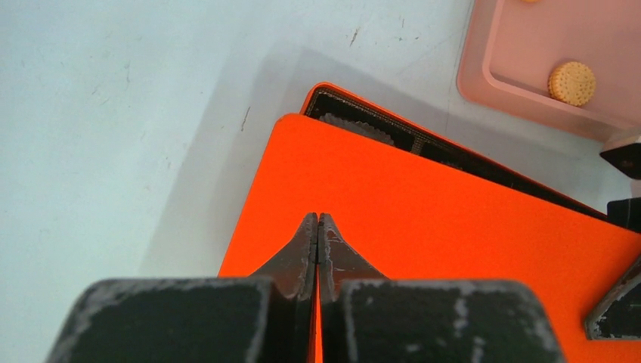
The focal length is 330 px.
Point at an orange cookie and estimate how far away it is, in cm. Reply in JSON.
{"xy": [573, 81], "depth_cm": 33.4}
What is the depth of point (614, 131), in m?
0.34
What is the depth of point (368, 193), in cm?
22.6
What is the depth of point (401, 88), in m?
0.34
